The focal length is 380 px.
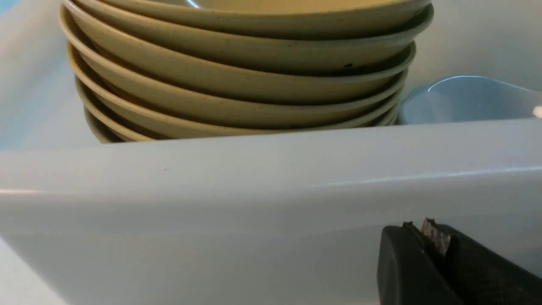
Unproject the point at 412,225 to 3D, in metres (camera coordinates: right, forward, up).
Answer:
(0.042, 0.116, -0.021)

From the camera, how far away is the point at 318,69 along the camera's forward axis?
0.624ft

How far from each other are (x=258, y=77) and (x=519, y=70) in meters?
0.293

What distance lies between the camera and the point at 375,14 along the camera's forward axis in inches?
7.04

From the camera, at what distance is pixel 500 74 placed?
0.378 metres

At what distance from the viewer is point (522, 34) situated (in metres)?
0.349

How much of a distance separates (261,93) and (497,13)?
1.020 feet

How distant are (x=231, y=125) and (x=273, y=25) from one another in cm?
5.5

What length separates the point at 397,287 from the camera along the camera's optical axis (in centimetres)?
9.1

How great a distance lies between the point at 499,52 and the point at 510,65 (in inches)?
0.79

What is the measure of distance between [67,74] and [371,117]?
0.384 meters

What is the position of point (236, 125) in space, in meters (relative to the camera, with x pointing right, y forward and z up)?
(-0.019, 0.201, 0.017)

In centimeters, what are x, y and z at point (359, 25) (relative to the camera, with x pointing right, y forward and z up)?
(4.1, 18.1, 6.2)

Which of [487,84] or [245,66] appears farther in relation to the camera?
[487,84]

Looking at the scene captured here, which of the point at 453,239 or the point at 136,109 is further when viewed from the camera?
the point at 136,109

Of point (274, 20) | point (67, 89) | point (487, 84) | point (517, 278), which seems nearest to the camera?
point (517, 278)

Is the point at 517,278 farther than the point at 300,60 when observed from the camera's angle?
No

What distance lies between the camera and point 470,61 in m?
0.415

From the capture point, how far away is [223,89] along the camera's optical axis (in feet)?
0.626

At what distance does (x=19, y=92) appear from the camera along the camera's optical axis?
409 mm

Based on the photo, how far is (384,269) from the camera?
116mm

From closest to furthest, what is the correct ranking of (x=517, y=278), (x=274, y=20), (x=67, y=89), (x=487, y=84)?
(x=517, y=278) < (x=274, y=20) < (x=487, y=84) < (x=67, y=89)

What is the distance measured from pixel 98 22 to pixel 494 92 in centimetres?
28.6
